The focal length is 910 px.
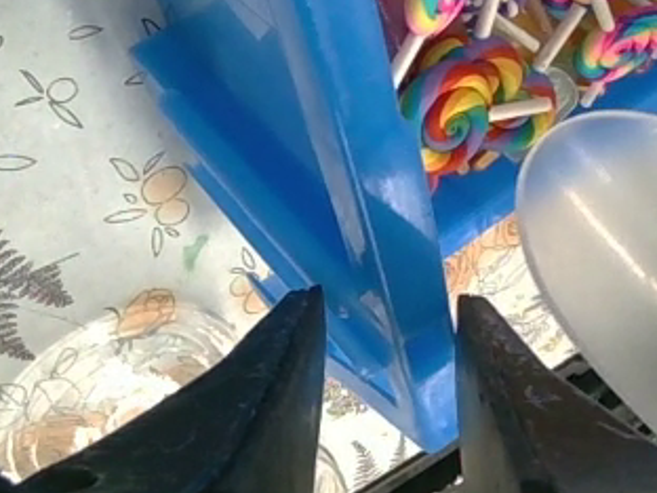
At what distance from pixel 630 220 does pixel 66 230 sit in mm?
139

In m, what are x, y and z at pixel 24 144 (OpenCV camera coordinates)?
(-0.070, -0.024, 0.216)

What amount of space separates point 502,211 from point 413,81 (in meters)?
0.061

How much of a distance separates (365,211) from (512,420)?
1.53 inches

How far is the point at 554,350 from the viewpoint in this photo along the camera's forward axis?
0.427 metres

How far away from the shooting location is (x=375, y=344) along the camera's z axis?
5.90 inches

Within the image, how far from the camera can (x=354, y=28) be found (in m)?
0.100

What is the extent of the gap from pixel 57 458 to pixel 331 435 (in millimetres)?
114

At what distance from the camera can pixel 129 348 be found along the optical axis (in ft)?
0.894

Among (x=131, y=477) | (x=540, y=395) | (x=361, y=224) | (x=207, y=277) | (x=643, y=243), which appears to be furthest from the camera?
(x=207, y=277)

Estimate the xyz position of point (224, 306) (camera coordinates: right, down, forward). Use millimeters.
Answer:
(-31, 18, 285)

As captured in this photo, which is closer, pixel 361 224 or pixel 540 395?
pixel 540 395

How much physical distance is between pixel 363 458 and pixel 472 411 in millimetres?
279

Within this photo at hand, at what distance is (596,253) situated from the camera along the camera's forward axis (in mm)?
194

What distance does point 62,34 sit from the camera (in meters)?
0.205

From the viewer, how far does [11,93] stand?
8.14 inches

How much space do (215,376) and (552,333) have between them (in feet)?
1.101

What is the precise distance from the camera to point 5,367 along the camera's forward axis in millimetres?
252

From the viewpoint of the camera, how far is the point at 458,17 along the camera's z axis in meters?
0.191

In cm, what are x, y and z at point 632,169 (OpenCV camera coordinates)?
(6.6, -1.7, 19.0)

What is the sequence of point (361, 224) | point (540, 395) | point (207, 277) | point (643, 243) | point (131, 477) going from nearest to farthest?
point (131, 477), point (540, 395), point (361, 224), point (643, 243), point (207, 277)

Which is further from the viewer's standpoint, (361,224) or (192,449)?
(361,224)
